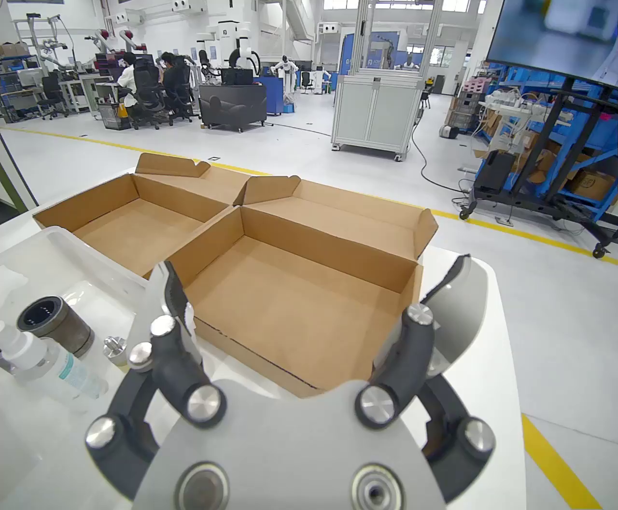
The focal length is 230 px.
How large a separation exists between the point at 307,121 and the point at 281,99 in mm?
676

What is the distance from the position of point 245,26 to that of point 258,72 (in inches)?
24.51

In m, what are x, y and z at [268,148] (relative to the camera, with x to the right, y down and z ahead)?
(-0.394, -1.268, 2.980)

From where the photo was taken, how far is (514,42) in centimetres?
132.6

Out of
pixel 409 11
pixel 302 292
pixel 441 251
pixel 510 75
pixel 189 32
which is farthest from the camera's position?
pixel 189 32

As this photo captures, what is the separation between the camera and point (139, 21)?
4639 millimetres

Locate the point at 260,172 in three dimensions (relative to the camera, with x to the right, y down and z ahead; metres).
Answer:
(-0.387, -0.749, 2.334)

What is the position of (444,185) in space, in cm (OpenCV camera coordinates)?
(146.9, -61.9, 223.9)

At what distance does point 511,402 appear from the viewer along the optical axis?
0.249m

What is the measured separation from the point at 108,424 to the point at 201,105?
436.9cm

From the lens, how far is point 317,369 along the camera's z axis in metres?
0.281

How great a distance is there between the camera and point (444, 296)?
0.086 metres

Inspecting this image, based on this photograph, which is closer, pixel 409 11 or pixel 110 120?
pixel 409 11

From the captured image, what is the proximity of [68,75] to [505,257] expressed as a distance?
6.724 metres

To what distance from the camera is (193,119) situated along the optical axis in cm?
422.3

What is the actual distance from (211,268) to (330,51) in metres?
7.481

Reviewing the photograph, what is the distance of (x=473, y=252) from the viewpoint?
4.677 ft

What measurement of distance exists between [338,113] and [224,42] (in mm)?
2131

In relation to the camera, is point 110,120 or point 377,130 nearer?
point 377,130

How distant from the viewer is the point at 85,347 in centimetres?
29.1

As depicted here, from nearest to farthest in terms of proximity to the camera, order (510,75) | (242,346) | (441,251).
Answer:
(242,346)
(441,251)
(510,75)

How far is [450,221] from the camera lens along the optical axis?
67.36 inches
